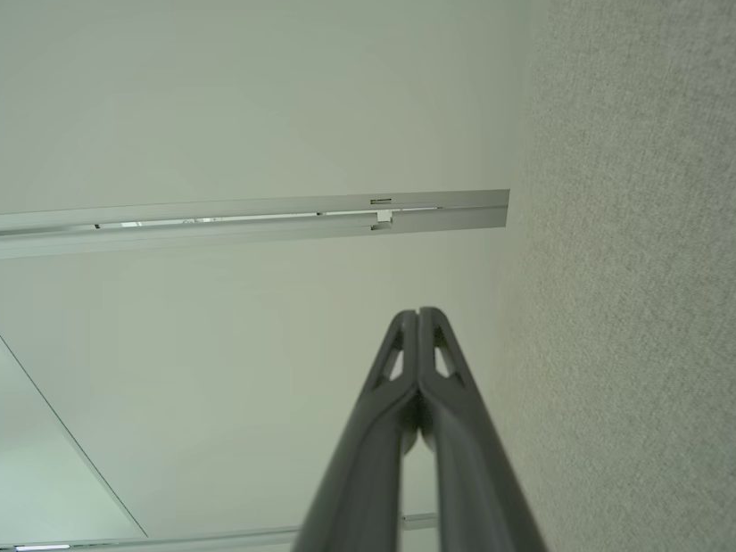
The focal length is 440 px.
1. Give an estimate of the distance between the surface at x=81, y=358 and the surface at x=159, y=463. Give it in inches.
~13.7 inches
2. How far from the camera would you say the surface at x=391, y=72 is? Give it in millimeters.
Roughly 643 millimeters from the viewpoint.
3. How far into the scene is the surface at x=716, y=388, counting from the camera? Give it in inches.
Maybe 5.9 inches.
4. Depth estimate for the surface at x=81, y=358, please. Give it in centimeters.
It's 93.0 centimeters away.
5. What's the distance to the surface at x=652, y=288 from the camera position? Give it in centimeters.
Somewhere near 18.5 centimeters.
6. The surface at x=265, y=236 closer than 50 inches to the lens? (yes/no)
yes
